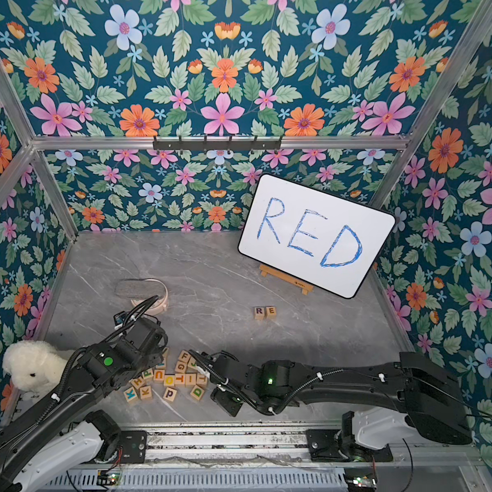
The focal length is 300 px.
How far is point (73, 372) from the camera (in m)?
0.507
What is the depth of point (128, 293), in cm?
97.5
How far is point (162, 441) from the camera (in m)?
0.764
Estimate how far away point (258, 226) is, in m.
1.031
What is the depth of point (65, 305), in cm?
102.2
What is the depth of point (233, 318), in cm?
98.6
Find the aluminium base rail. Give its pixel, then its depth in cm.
(188, 445), 76.4 cm
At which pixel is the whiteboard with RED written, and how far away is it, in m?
(331, 243), 0.936 m
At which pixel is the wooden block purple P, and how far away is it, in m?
(169, 395), 0.810 m
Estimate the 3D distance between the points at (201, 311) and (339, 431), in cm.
49.8
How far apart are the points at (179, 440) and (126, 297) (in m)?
0.437
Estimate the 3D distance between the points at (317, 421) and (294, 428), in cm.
7.7
